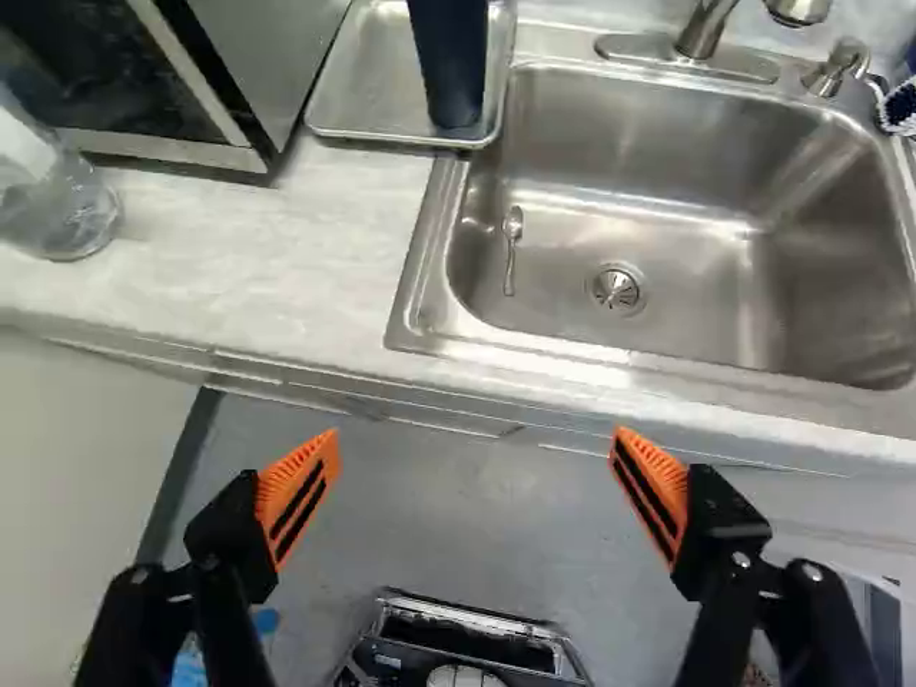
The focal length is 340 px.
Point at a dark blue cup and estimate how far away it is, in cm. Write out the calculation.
Position in the image: (448, 63)
Endpoints: (421, 65), (484, 65)
Span in the image = 484 - 421 = 63 px
Actual span ≈ 6.6 cm
Distance from the camera = focal length · actual span / span in the image = 340 · 6.6 / 63 = 35.6 cm
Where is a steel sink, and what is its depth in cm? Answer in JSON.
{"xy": [614, 188], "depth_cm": 61.3}
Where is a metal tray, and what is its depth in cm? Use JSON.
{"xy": [362, 93], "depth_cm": 43.0}
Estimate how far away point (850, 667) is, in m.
0.075
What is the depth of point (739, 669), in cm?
7.8
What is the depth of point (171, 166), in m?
0.423
